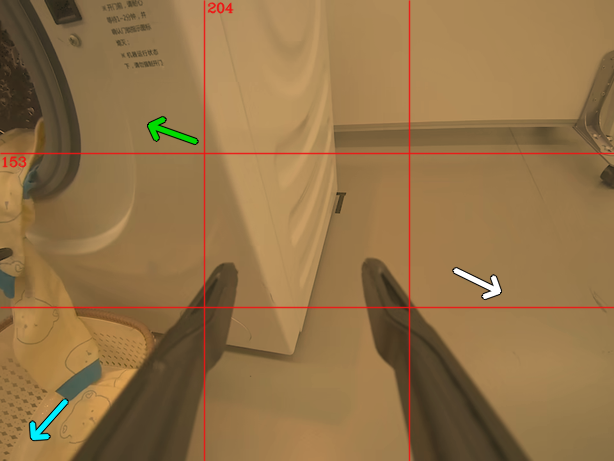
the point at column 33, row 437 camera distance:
43.1 cm
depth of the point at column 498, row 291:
51.8 cm
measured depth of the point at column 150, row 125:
22.8 cm
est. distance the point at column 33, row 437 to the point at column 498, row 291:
74.4 cm
